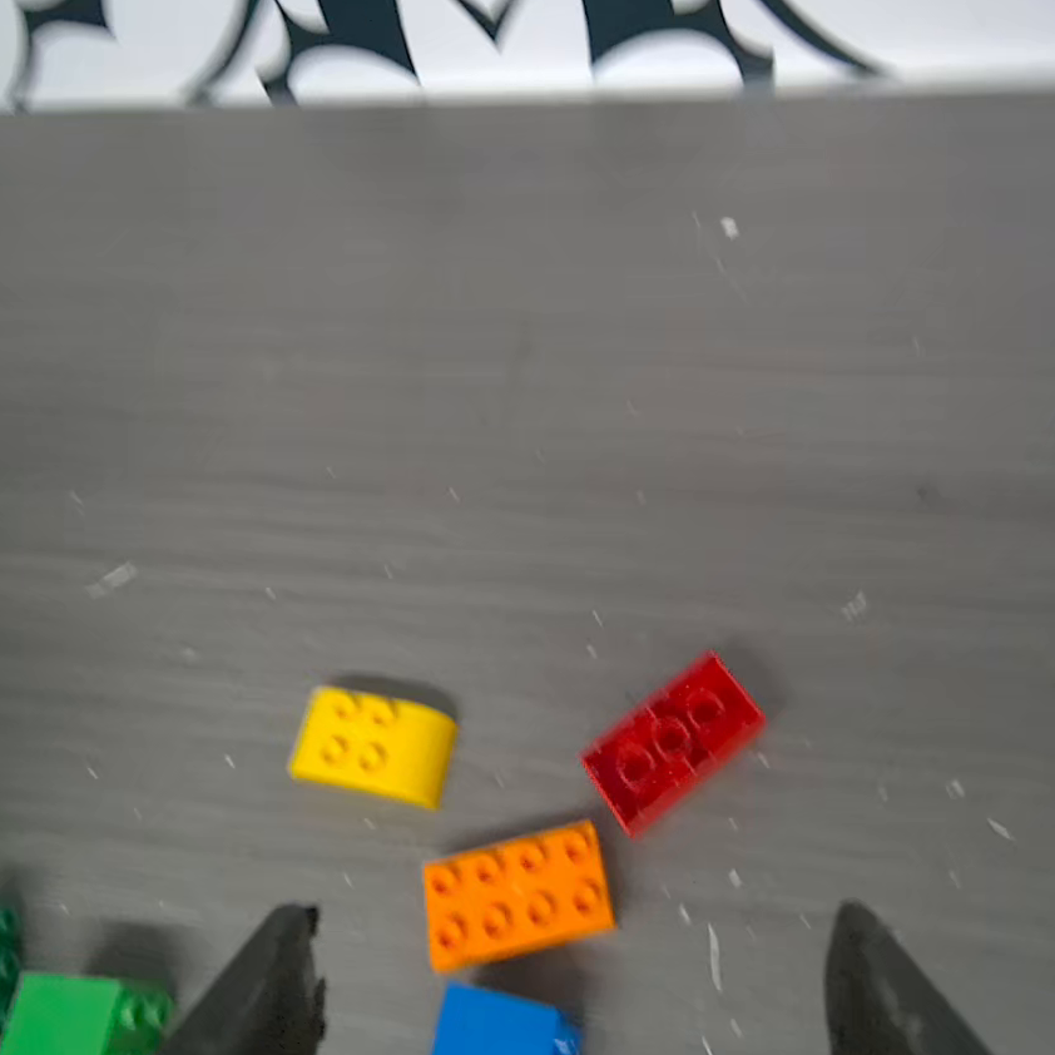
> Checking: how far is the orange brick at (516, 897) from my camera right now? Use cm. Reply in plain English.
From the lens, the orange brick at (516, 897) is about 28.2 centimeters away.
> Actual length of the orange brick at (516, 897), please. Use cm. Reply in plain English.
Measured end to end, the orange brick at (516, 897) is approximately 6.2 centimeters.
